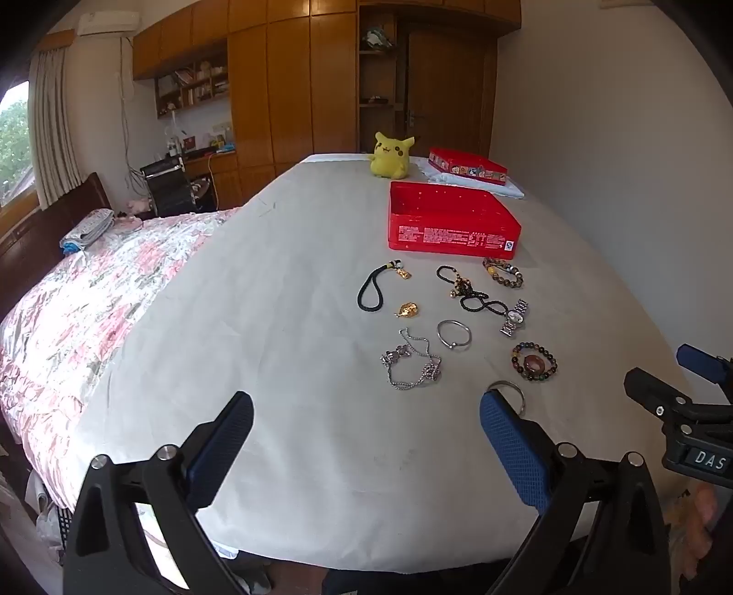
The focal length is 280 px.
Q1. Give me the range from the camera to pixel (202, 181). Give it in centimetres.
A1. 205.4 centimetres

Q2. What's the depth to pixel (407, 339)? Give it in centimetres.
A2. 32.8 centimetres

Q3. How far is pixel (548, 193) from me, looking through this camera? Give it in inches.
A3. 57.1 inches

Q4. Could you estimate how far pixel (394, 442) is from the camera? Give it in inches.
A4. 9.1 inches

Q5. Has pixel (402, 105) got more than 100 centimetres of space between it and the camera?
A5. yep

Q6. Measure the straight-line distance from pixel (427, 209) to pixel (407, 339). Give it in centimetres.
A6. 43.8 centimetres

